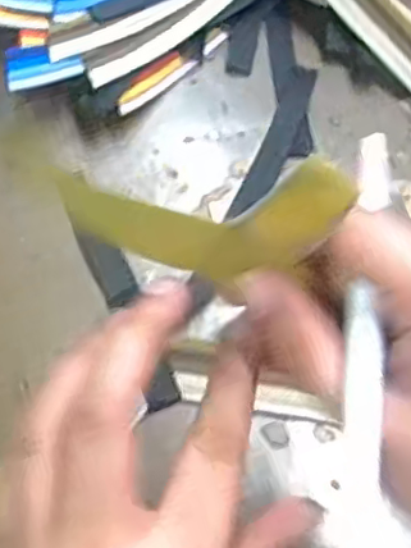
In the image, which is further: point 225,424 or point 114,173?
point 114,173

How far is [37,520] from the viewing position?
209 millimetres

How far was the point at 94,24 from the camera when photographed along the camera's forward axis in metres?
0.46

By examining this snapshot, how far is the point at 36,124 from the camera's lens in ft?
1.41

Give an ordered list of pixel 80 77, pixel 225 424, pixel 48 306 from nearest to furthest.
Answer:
1. pixel 225 424
2. pixel 48 306
3. pixel 80 77

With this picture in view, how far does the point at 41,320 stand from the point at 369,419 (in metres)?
0.21

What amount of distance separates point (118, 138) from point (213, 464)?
0.26m

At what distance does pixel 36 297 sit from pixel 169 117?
0.14 metres

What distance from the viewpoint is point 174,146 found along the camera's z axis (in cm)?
44.0

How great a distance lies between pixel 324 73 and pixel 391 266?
0.30m

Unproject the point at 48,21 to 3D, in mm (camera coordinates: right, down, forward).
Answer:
(-96, -154, 445)

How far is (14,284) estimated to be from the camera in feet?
1.27

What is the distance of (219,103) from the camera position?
0.46 meters

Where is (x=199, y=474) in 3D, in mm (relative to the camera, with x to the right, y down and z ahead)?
(-2, 54, 218)

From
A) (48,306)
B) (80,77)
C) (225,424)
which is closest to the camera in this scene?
(225,424)

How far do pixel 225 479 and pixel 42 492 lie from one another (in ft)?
0.16

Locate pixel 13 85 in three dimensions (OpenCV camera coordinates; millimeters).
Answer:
(-104, -102, 400)

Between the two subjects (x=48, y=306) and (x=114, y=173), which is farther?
(x=114, y=173)

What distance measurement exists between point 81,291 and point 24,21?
0.576ft

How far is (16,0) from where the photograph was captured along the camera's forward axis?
0.44 m

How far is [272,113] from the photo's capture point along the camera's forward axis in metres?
0.46

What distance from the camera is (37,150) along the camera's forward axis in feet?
1.38
